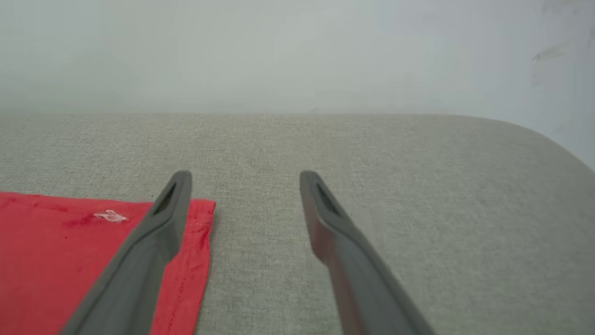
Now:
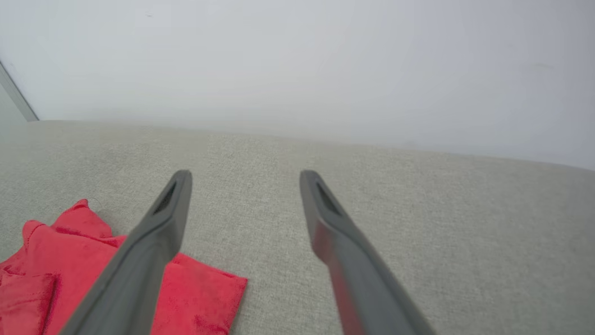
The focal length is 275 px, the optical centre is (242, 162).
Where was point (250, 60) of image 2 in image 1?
[124, 25]
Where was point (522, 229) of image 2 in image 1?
[427, 185]
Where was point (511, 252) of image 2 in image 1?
[417, 213]
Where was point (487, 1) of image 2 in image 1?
out of view
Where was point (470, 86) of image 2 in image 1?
[364, 42]
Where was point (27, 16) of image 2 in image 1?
out of view
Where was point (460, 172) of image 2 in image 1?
[358, 131]
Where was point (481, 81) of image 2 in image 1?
[374, 37]
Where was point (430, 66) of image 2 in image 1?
[323, 22]
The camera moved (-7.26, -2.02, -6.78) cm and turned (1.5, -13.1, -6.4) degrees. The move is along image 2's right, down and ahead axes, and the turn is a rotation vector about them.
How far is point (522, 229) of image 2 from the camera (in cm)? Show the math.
Match in image 1: (427, 185)
Lens distortion: too large to triangulate
Depth ≈ 24.7 cm
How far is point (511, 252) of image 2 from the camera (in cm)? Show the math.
Match in image 1: (417, 213)
Lens distortion: too large to triangulate
Depth ≈ 23.1 cm
